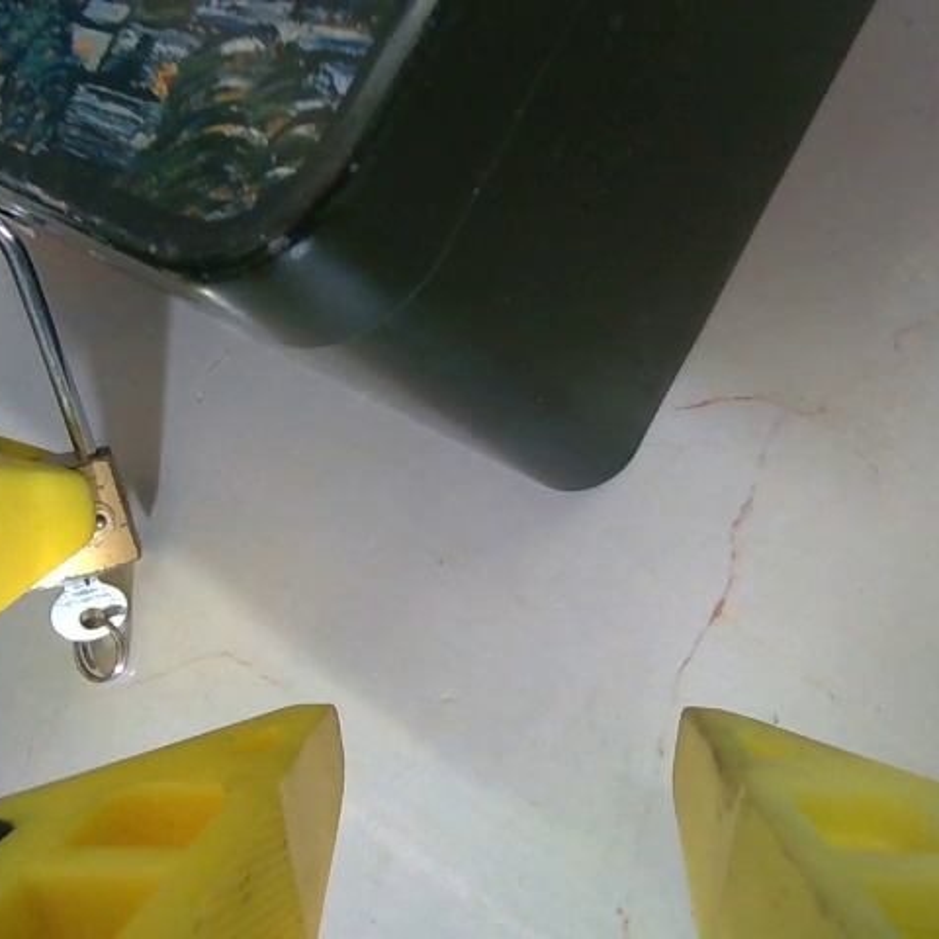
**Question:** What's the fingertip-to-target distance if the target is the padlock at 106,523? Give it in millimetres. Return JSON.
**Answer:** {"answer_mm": 119}

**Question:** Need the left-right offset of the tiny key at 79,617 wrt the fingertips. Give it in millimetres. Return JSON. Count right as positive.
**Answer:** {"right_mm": -99}

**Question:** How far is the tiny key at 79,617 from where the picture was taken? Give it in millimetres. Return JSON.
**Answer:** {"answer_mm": 177}

